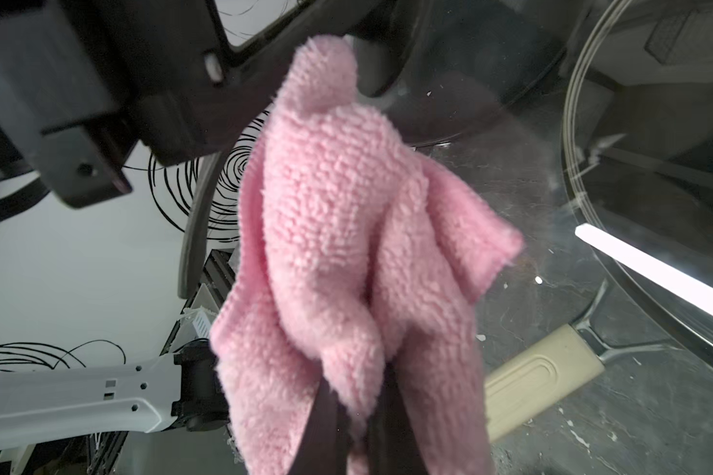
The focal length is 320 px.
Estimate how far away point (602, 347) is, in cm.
20.0
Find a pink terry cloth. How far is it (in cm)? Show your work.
Location: (377, 248)
Edge pixels: (241, 252), (490, 283)
Apparent size = sqrt((490 - 241)^2 + (283 - 252)^2) = 251 px
Actual size: about 6.8 cm
Depth = focal length * actual size / apparent size = 320 * 6.8 / 251 = 8.7 cm
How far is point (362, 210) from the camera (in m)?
0.08
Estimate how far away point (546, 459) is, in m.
0.27
